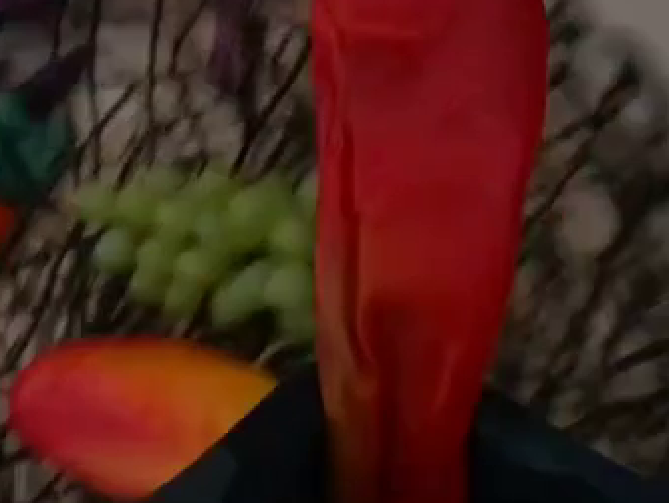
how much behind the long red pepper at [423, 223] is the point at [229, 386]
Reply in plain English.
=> The difference in camera distance, the point at [229, 386] minus the long red pepper at [423, 223], is 14.4 cm.
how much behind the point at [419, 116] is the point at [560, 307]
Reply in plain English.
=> The difference in camera distance, the point at [560, 307] minus the point at [419, 116], is 18.8 cm.
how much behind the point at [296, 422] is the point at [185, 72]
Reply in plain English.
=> The difference in camera distance, the point at [185, 72] minus the point at [296, 422], is 28.8 cm.
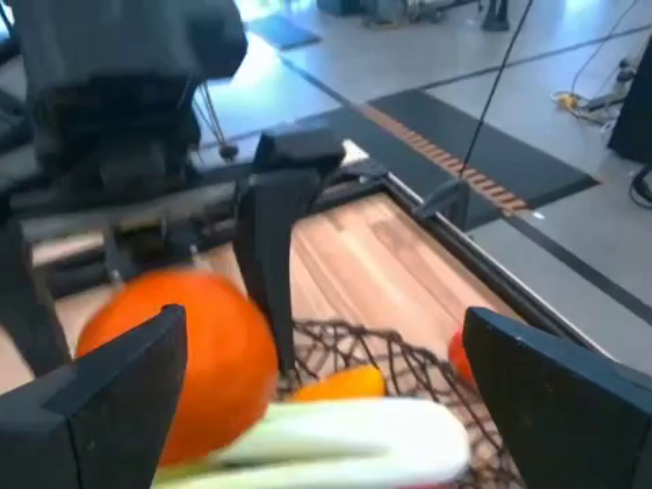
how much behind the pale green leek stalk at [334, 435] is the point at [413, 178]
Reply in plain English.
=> The difference in camera distance, the point at [413, 178] minus the pale green leek stalk at [334, 435], is 204.0 cm.
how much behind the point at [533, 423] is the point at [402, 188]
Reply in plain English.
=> The difference in camera distance, the point at [402, 188] minus the point at [533, 423], is 60.4 cm.
